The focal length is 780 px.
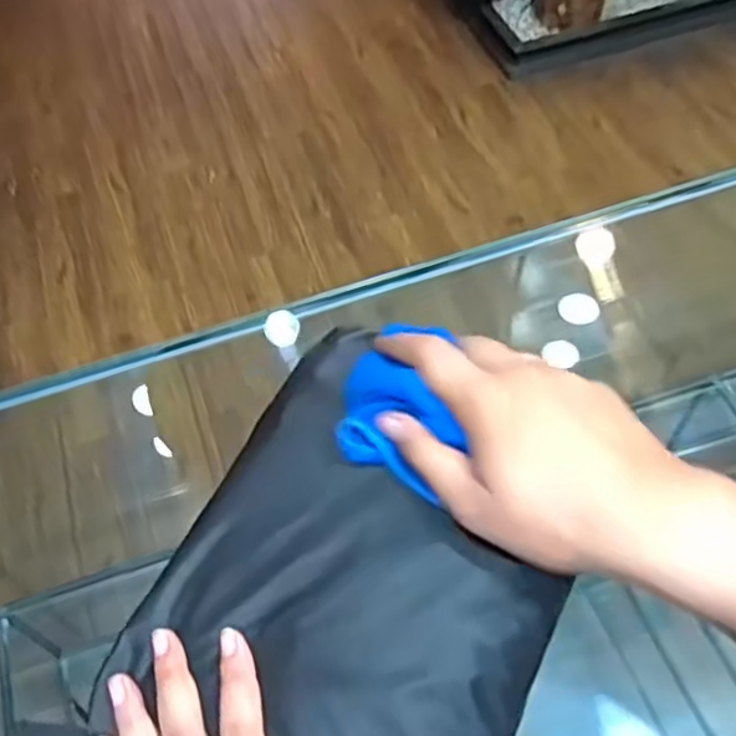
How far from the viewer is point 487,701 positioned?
38.9 centimetres

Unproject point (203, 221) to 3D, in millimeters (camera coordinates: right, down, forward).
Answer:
(-546, -467, 2448)

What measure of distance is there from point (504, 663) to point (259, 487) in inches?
6.44

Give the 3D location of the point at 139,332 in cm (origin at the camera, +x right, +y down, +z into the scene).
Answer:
(-67.5, -10.2, 218.3)

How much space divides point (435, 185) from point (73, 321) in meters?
1.184

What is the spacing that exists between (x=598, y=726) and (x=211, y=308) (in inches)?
57.82

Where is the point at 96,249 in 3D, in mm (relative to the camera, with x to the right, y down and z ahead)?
(-868, -372, 2360)

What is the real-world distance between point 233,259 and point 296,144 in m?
0.552

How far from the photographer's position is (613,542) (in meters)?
0.354

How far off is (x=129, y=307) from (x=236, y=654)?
198.1cm

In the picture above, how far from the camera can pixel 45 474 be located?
1975mm

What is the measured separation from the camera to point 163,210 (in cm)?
246.8

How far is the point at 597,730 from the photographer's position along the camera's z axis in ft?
4.555

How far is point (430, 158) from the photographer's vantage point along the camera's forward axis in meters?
2.568

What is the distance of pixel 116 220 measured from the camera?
242.4cm

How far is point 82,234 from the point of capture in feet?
7.852

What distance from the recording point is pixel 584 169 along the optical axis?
2.407m
